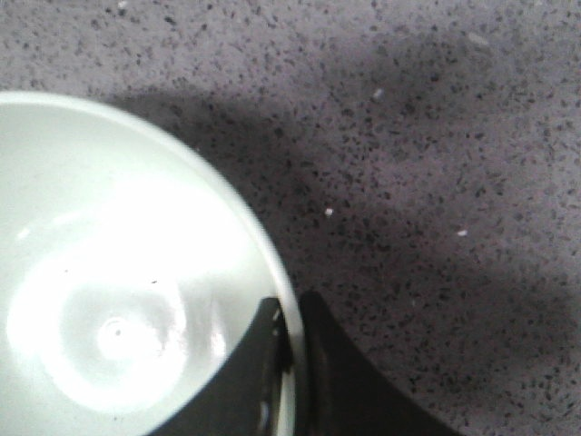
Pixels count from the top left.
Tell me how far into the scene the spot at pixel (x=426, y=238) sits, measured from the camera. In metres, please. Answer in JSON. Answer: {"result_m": 0.153}
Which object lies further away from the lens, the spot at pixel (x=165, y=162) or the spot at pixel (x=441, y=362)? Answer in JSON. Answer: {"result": "spot at pixel (x=441, y=362)"}
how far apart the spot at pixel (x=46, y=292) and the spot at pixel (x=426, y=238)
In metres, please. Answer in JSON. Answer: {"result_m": 0.127}
